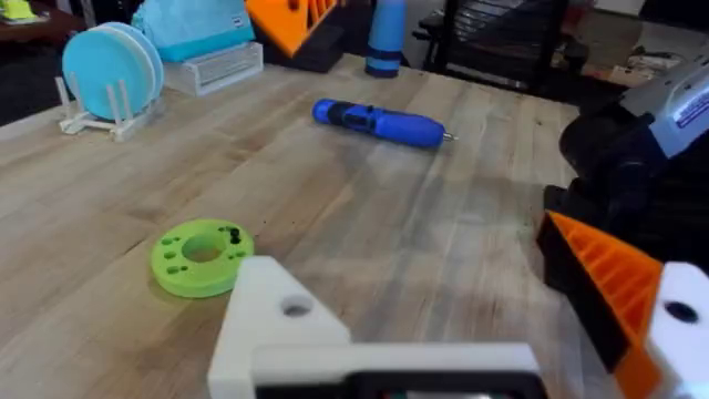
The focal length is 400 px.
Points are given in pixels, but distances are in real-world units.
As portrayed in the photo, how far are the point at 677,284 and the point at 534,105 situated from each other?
763 millimetres

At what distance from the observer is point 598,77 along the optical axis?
5.413 feet

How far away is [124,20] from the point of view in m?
2.01

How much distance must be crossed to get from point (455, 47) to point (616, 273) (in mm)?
1772

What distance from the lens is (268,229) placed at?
0.43 meters

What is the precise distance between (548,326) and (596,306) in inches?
9.27

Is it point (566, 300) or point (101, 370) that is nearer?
point (101, 370)

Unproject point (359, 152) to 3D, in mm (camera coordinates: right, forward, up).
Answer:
(11, 595, 75)

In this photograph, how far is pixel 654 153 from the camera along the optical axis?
36.8cm

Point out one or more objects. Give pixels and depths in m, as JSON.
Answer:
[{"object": "holder", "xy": [199, 279], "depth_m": 0.344}]

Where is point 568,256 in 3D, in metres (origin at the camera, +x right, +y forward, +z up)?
(0.106, 0.198, -0.026)

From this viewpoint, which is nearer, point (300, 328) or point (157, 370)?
point (300, 328)

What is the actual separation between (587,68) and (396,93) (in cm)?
132.8

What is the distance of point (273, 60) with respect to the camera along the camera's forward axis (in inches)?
33.58

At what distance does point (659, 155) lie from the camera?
0.37 metres

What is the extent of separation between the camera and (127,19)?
185.7 cm

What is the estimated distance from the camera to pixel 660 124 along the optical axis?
36.0 centimetres

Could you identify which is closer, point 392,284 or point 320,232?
point 392,284
